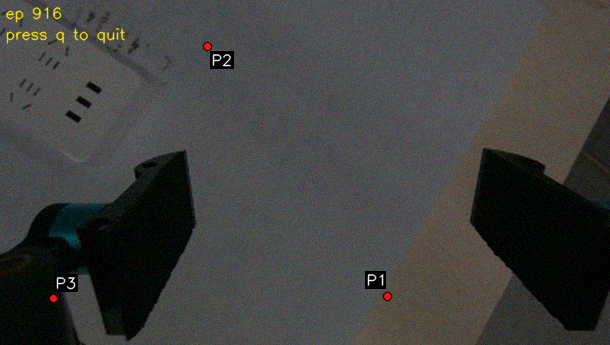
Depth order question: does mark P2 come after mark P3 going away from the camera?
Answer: yes
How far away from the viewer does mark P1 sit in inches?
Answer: 13.3 in
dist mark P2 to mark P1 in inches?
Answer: 11.5 in
